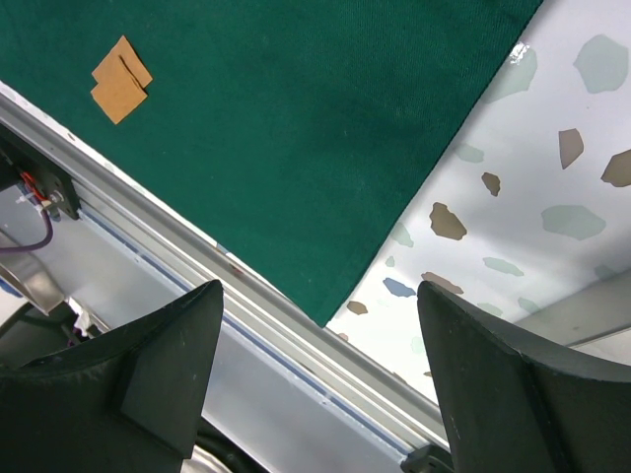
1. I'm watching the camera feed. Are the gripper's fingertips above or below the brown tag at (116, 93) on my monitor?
below
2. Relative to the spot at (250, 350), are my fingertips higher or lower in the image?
higher
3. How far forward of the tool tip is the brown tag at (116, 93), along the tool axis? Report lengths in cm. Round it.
14 centimeters
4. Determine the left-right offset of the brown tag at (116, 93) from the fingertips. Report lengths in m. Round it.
left: 0.13 meters
